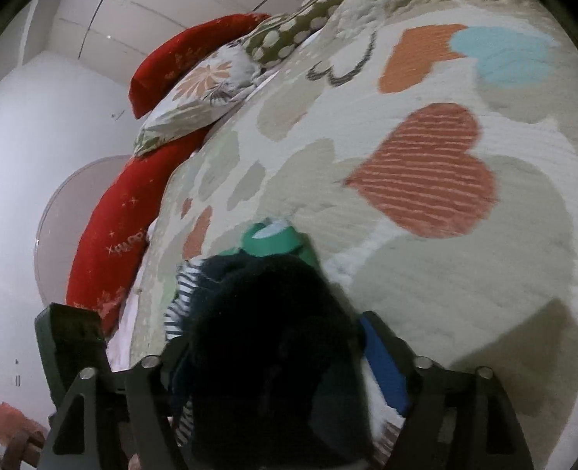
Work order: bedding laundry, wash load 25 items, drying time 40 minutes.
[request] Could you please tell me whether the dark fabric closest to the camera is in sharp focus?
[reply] No, it looks blurry.
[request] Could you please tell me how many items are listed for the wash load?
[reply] The wash load is listed as 25 items.
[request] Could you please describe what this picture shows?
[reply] A black gripper is over a bed with a patterned cover featuring hearts and rounded shapes, with dark, striped and green fabric items close to the gripper and red and patterned pillows at the far end.
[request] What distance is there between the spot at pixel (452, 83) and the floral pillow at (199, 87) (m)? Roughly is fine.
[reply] 0.59 m
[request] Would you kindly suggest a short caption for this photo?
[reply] Gripper over clothes on a patterned bed
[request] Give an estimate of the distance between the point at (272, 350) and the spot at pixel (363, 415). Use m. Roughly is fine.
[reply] 0.05 m
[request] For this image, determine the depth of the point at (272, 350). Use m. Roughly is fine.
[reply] 0.10 m
